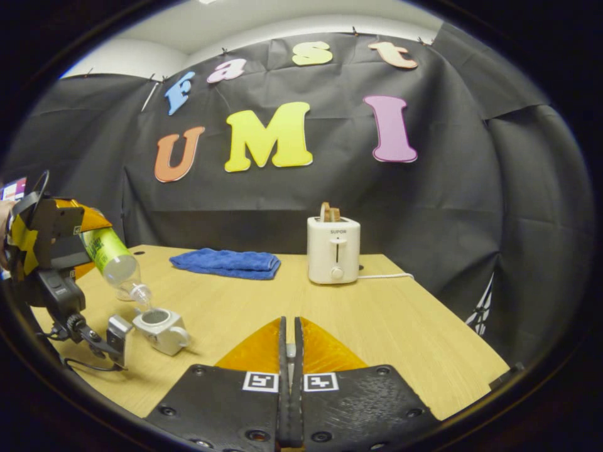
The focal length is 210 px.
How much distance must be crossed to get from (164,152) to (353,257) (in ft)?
3.316

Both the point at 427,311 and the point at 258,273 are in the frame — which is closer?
the point at 427,311

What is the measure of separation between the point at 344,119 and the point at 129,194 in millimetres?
1156

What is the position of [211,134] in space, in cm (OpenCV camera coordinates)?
(-38.7, -46.2, 72.4)

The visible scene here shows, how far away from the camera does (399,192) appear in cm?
59.8

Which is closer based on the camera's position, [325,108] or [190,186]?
[325,108]

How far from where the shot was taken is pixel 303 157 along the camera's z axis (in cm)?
65.6

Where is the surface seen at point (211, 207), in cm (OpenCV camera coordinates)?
(-35.8, -8.6, 73.5)

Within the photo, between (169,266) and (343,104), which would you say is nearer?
(169,266)

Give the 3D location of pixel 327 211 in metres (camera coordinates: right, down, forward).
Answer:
(0.071, -0.046, 0.538)

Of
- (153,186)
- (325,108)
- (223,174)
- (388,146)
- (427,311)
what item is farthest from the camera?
(153,186)

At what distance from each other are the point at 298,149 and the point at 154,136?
86.2cm

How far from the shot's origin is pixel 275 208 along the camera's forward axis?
2.265ft

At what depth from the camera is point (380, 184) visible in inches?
23.88

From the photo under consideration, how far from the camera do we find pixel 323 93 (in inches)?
24.05

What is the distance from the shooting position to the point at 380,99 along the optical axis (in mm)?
526

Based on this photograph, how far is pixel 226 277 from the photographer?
500 mm

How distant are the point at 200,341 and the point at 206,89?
1168 millimetres

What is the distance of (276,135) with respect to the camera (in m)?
0.667

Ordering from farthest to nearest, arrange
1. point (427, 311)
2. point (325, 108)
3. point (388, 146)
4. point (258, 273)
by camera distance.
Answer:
point (325, 108) > point (388, 146) > point (258, 273) > point (427, 311)

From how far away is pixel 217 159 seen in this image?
725 mm

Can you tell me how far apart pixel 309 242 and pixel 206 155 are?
0.627 meters

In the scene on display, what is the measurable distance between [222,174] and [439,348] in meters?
0.861
